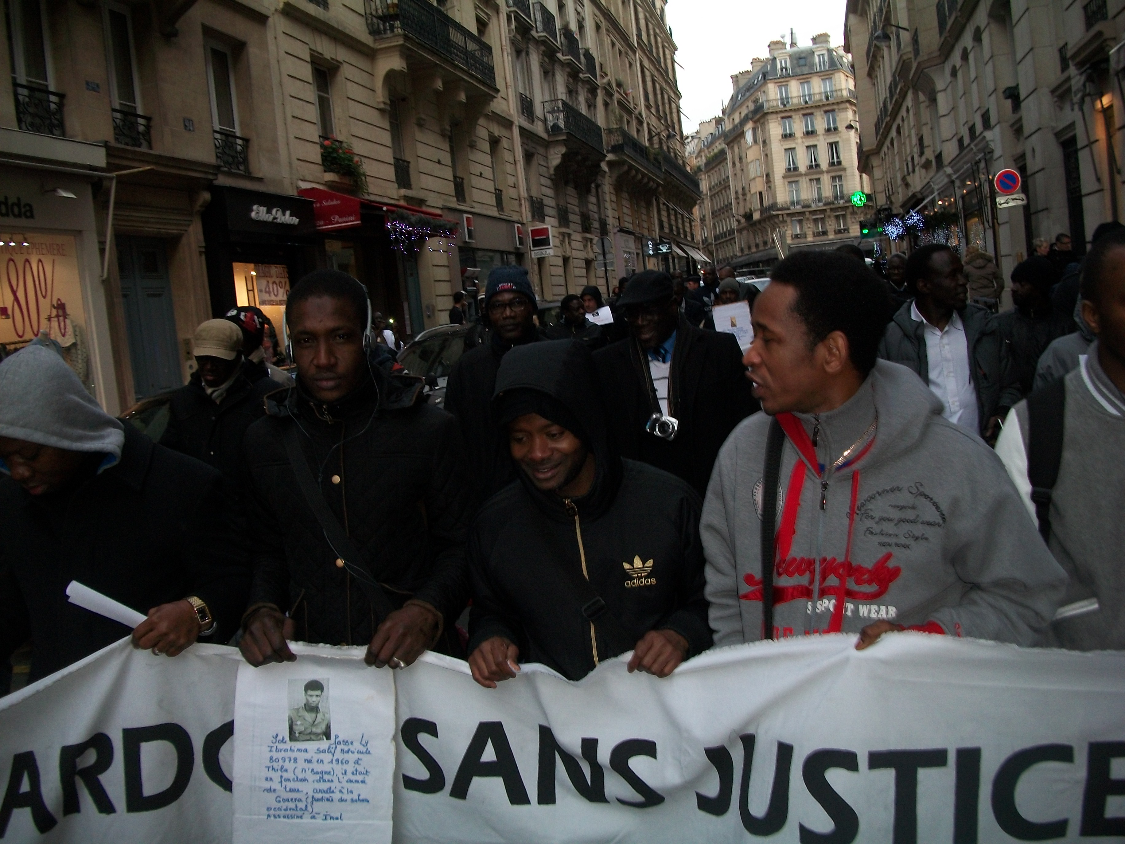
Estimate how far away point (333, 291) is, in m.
1.990
